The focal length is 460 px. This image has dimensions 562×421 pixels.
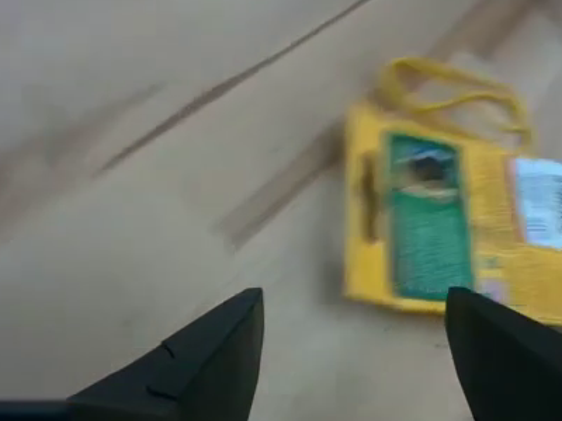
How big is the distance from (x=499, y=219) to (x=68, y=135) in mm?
145

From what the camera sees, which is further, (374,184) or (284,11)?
(284,11)

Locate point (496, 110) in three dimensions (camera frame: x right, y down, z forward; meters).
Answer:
(0.098, -0.046, 0.200)

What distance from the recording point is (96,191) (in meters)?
0.13

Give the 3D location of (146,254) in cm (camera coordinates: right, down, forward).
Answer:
(-3.7, 1.2, 13.0)

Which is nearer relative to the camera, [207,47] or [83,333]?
[83,333]

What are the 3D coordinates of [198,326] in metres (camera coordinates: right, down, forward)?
(-0.015, 0.021, 0.083)

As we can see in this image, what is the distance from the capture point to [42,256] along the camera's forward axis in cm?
12.3

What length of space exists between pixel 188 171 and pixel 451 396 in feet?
0.36

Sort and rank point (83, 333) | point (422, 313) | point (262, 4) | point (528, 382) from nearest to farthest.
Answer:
point (528, 382) < point (83, 333) < point (422, 313) < point (262, 4)

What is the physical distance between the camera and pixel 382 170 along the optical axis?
15.3cm

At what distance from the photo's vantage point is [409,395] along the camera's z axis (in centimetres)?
13.5

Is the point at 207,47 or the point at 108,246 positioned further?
the point at 207,47

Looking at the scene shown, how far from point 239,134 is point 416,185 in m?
0.06

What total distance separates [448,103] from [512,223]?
0.198 feet

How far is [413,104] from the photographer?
0.18 metres

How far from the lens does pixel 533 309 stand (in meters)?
0.15

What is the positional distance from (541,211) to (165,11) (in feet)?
0.52

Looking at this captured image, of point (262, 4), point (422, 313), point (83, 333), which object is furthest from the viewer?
point (262, 4)

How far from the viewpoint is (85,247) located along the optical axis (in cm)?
12.6

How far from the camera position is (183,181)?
142 millimetres

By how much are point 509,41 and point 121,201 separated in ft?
0.66

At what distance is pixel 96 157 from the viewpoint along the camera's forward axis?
0.450ft
